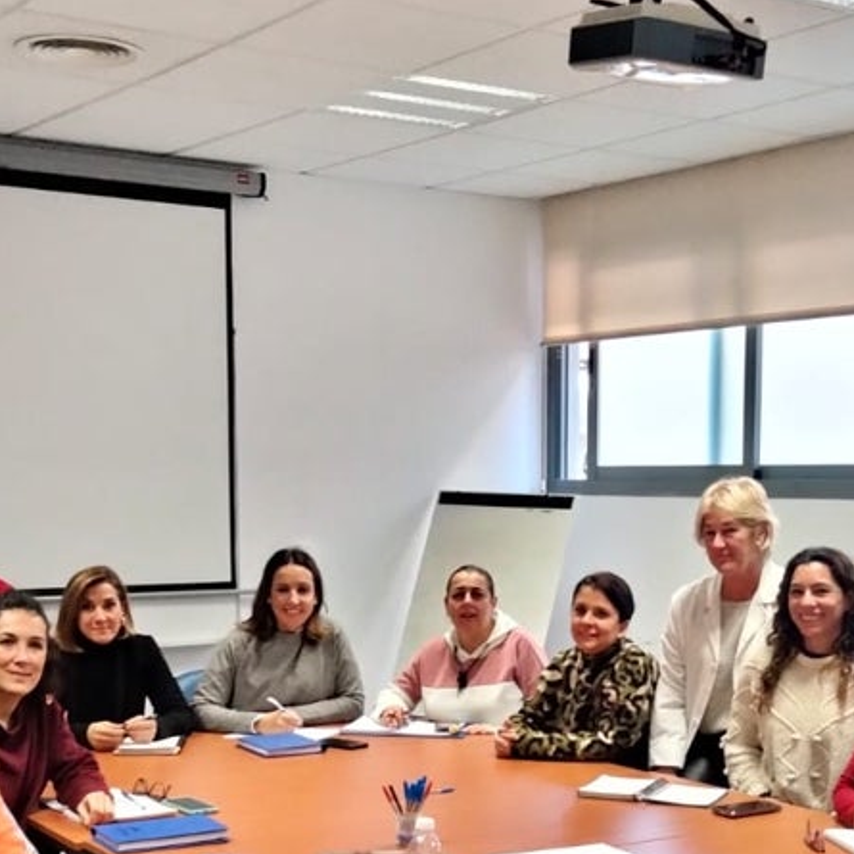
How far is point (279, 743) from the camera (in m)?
4.59
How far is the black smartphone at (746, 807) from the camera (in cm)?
374.2
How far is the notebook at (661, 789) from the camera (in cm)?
391.6
